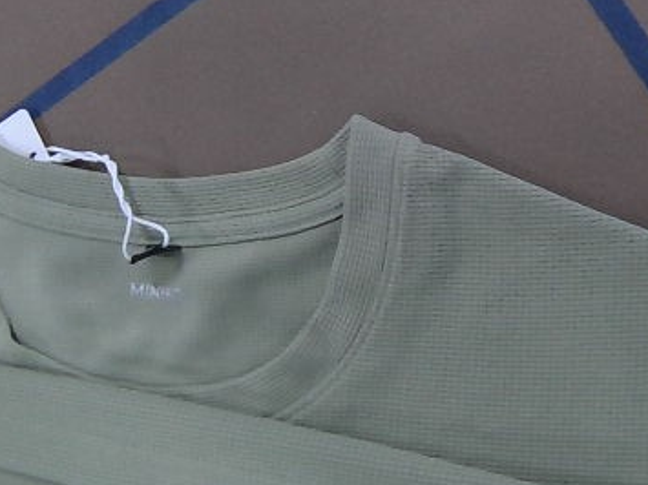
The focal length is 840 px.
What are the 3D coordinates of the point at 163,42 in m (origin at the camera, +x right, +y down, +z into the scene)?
(-0.062, -0.078, 0.331)

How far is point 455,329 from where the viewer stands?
29.6 centimetres

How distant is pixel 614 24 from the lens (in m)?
0.279

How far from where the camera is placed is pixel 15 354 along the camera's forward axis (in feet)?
1.148

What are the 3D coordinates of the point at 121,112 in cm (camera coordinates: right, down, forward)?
(-7.8, -5.1, 33.6)

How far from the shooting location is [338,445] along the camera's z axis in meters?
0.308

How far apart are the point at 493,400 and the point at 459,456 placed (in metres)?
0.023

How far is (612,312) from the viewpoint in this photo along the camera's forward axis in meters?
0.279

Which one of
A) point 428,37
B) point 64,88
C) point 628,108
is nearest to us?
point 628,108

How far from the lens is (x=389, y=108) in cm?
30.4

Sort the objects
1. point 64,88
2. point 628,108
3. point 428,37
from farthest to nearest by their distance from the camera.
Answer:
point 64,88 > point 428,37 > point 628,108

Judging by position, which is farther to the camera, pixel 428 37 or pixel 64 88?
pixel 64 88

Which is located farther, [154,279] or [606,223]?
[154,279]

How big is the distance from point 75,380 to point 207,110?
0.383 feet

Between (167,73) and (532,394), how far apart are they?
182mm

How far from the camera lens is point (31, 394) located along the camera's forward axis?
1.138ft

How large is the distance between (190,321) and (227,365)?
22mm

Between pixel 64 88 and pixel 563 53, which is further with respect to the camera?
pixel 64 88

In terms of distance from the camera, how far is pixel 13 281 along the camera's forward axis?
35.0 centimetres

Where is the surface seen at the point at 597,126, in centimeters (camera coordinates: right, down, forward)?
(9.4, -4.0, 28.1)

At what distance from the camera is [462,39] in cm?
29.5

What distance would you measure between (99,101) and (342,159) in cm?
10.3

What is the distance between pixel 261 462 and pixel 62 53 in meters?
0.178
